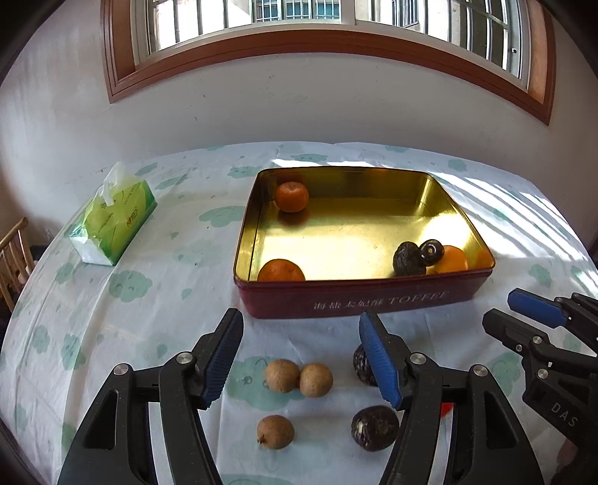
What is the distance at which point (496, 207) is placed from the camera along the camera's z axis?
0.31 m

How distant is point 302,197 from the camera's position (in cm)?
27.3

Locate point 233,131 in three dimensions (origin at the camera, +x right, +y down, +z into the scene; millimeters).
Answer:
(-193, -343, 570)

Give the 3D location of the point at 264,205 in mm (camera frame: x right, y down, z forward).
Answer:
(-48, -63, 298)

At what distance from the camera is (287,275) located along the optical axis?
0.586 ft

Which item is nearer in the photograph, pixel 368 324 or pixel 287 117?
pixel 368 324

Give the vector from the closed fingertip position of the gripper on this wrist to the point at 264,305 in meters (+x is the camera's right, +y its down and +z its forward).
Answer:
(-0.028, 0.006, 0.043)

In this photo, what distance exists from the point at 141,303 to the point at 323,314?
188 millimetres

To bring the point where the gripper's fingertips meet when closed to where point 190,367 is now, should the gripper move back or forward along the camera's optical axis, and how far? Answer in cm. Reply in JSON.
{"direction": "back", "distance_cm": 6.3}

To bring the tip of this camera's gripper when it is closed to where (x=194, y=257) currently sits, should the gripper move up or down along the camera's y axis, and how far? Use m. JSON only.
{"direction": "up", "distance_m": 0.029}

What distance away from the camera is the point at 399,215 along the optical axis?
0.930ft

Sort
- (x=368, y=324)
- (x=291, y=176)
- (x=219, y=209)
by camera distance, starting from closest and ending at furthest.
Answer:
(x=368, y=324)
(x=291, y=176)
(x=219, y=209)

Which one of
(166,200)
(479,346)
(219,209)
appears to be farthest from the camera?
(166,200)

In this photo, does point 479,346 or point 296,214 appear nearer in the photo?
point 479,346

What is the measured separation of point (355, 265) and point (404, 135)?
0.52m

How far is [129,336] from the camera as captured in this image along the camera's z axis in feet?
0.56

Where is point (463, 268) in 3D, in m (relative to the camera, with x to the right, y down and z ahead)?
(0.161, 0.016, 0.186)

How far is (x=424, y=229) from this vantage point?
26.5cm

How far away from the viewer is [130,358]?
0.15 metres

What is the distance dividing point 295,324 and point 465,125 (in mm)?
721

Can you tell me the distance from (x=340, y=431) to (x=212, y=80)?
0.73m

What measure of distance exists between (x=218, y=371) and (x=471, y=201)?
43.6 cm

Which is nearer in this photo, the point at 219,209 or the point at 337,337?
the point at 337,337

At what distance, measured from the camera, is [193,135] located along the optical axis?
1.882 feet

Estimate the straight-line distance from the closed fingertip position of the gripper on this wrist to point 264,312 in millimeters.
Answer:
60

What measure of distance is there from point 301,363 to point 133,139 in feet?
2.78

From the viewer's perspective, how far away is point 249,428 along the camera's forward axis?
0.12 metres
